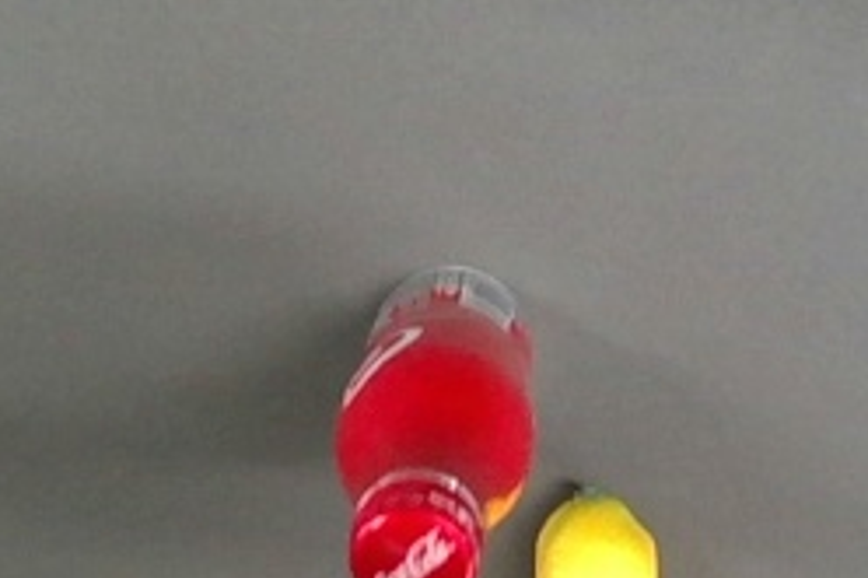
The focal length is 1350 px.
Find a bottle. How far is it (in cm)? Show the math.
Position in the image: (439, 425)
Edges: (337, 443), (533, 443)
Span in the image = 533 - 337 = 196 px
True span ~ 4.9 cm
Distance from the camera = focal length * true span / span in the image = 1350 * 4.9 / 196 = 33.8 cm
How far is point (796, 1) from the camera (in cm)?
41.1
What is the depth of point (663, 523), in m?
0.464
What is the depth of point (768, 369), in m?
0.447
